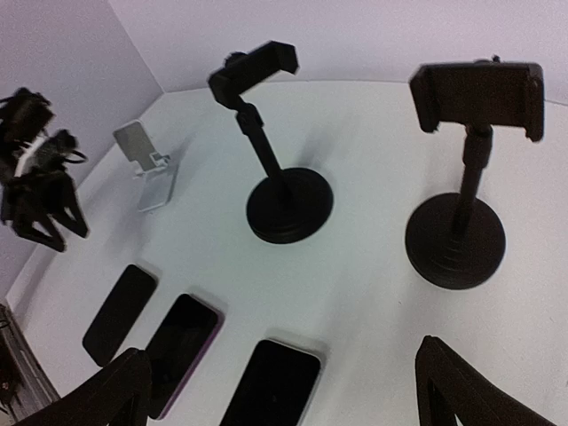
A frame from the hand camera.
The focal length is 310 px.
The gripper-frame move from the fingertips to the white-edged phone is 0.000m left, 0.169m down and 0.095m forward.
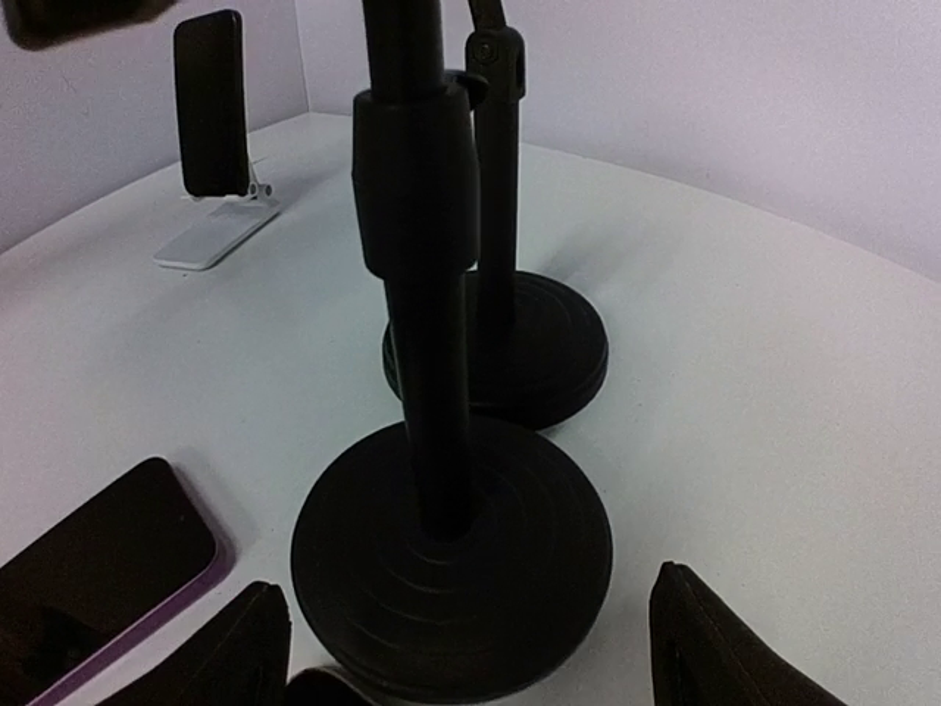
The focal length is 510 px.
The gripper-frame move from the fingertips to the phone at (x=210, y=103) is 0.186m left, 0.116m up and 0.316m forward.
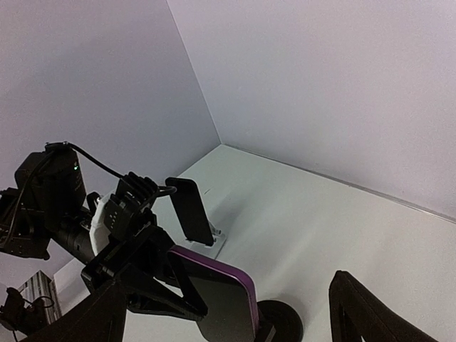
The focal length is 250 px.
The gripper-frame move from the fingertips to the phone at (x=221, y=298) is 0.000m right, 0.065m down and 0.042m forward.
